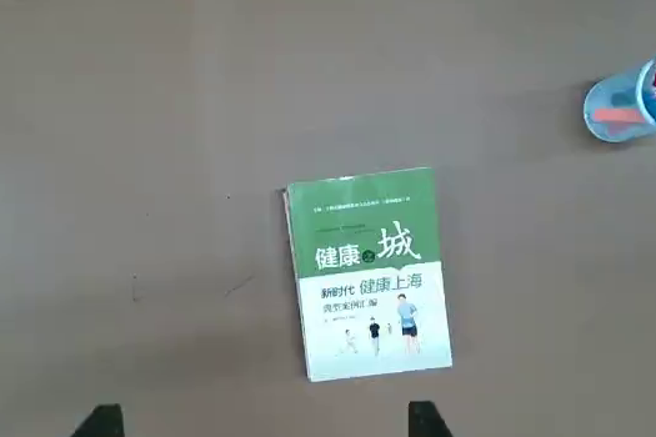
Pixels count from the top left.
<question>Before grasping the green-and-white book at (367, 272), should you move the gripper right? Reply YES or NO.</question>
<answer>YES</answer>
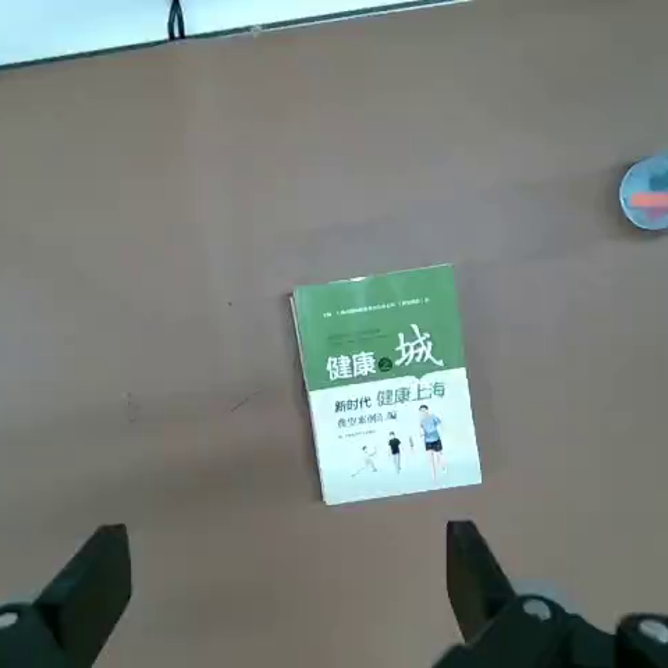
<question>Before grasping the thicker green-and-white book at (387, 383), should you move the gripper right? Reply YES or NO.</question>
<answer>YES</answer>
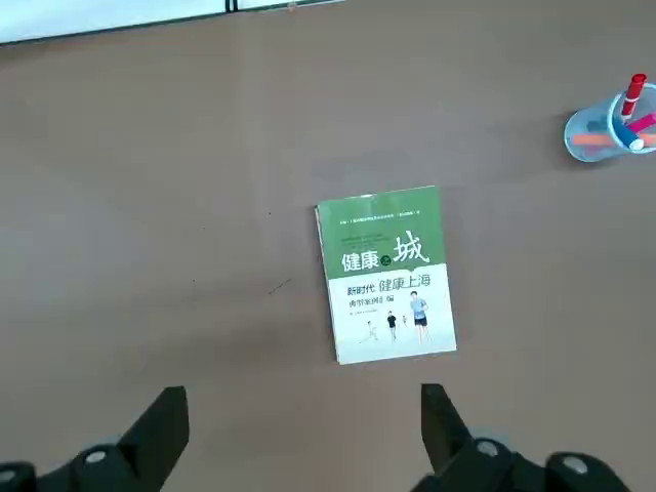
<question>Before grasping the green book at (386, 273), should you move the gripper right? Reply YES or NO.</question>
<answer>YES</answer>
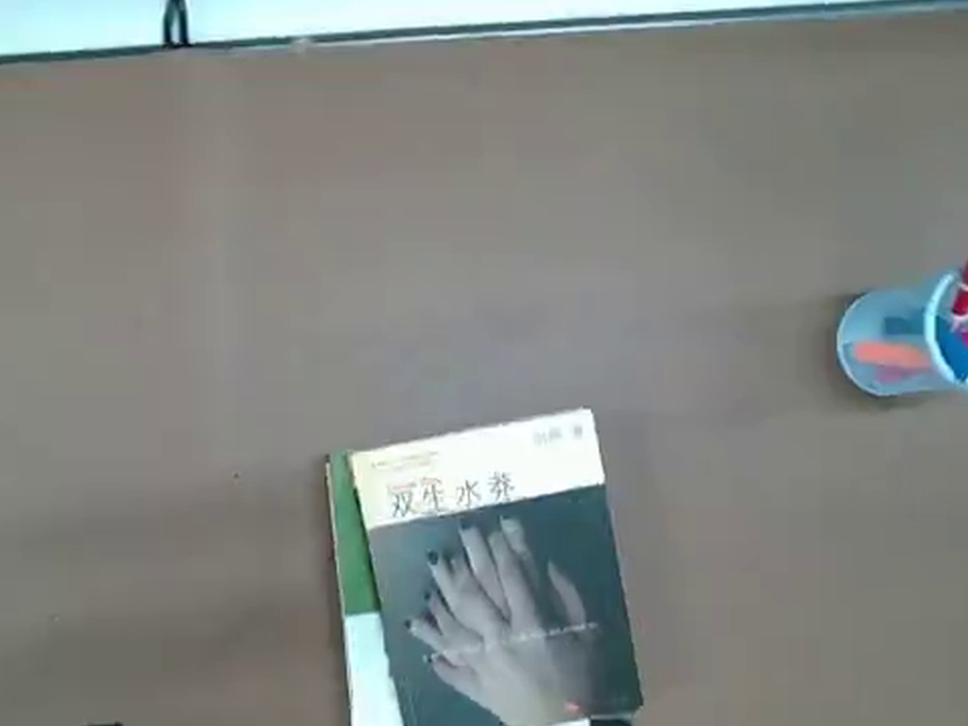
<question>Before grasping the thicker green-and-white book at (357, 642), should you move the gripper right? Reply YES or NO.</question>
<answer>NO</answer>
